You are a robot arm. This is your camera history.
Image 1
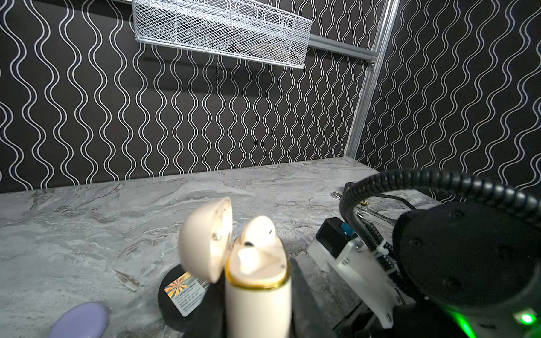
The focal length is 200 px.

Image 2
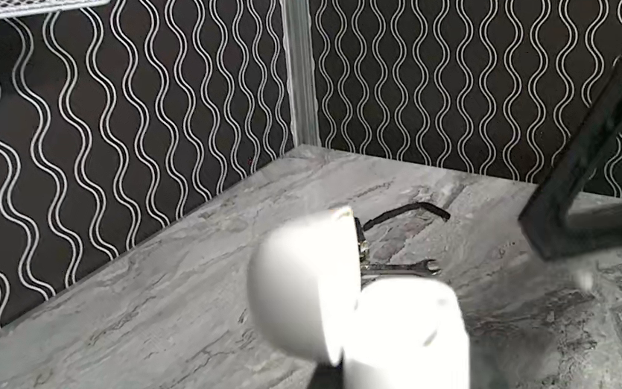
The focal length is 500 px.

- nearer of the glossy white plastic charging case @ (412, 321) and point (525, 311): the glossy white plastic charging case @ (412, 321)
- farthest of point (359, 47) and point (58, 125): point (359, 47)
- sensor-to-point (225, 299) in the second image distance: 24.6 inches
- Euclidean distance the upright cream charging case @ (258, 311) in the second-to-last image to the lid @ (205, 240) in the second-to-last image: 1.0 inches
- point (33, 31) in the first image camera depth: 13.9 inches
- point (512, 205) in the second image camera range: 28.0 inches
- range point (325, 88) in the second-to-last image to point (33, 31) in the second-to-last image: 31.8 inches
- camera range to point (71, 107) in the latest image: 27.0 inches
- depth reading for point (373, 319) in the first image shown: 2.6 inches
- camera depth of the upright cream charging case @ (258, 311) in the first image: 2.3 inches
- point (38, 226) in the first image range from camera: 13.5 inches
